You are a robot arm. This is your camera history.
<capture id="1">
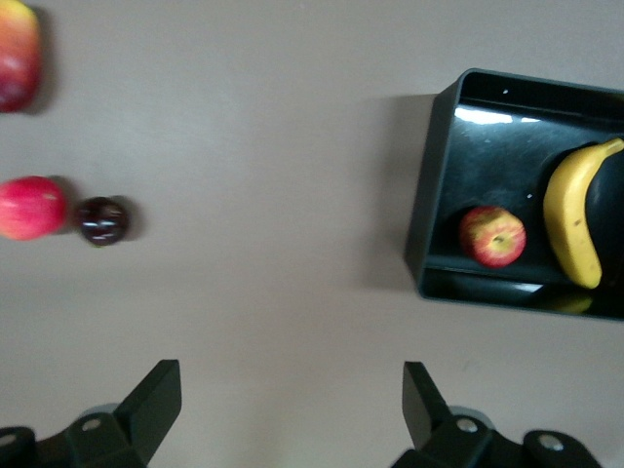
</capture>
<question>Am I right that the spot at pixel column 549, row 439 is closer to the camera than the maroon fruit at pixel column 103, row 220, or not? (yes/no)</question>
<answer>yes</answer>
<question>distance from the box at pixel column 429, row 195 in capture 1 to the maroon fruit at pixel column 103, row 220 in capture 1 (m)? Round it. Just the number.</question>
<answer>0.38</answer>
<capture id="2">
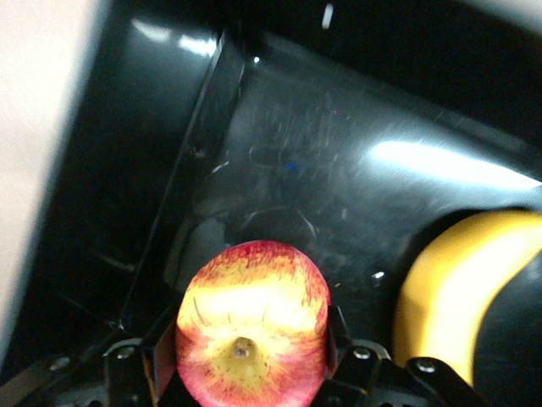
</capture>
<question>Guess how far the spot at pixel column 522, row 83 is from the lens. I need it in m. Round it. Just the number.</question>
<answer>0.13</answer>
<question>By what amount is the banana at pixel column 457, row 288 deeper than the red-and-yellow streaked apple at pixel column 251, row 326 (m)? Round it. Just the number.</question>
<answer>0.05</answer>
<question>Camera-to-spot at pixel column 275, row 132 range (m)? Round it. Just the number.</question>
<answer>0.20</answer>
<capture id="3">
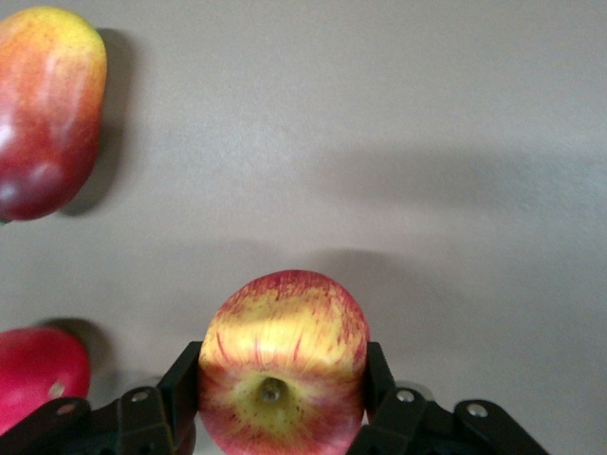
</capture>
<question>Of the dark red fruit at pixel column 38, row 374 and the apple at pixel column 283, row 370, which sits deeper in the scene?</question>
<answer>dark red fruit</answer>
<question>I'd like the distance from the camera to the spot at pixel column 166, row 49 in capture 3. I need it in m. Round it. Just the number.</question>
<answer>0.22</answer>
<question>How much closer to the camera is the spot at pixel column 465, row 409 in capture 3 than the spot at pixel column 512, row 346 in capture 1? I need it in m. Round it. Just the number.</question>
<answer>0.44</answer>
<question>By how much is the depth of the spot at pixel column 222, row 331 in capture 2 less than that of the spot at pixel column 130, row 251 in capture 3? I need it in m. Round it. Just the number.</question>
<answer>0.12</answer>
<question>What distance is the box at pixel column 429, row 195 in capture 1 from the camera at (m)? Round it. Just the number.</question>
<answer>0.42</answer>
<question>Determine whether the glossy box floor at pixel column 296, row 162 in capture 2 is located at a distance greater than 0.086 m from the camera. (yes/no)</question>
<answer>yes</answer>
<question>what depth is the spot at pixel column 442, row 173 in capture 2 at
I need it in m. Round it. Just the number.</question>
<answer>0.20</answer>
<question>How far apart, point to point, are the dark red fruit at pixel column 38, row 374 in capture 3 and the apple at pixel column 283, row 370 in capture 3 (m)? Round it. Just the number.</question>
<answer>0.18</answer>
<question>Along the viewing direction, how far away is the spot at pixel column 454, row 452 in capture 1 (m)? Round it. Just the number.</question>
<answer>0.09</answer>
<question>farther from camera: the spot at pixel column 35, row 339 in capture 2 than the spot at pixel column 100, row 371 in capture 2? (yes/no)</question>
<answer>yes</answer>
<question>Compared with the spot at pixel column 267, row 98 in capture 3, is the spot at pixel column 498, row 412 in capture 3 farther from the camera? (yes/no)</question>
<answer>no</answer>
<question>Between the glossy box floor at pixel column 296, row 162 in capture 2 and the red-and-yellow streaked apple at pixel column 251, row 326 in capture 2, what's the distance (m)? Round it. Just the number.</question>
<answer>0.11</answer>
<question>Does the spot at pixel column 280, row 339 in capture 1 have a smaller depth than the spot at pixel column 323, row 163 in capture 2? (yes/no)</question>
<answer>no</answer>
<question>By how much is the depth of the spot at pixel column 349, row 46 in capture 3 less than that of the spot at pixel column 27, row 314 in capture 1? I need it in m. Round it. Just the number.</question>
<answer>0.32</answer>
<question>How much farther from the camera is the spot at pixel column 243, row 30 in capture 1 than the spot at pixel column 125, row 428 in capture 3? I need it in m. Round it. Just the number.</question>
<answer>0.35</answer>
